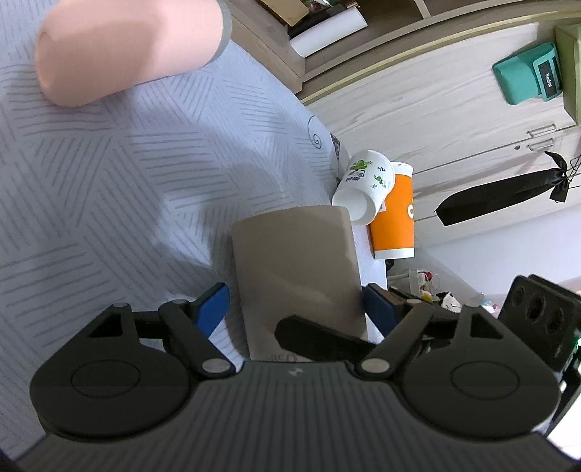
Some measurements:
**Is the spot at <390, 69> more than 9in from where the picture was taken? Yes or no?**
yes

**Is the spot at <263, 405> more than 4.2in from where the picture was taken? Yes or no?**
no

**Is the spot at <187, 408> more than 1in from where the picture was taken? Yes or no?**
yes

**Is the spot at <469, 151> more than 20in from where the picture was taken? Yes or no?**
yes

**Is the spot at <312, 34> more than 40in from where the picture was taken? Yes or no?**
no

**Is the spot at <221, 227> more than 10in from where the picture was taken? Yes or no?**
no

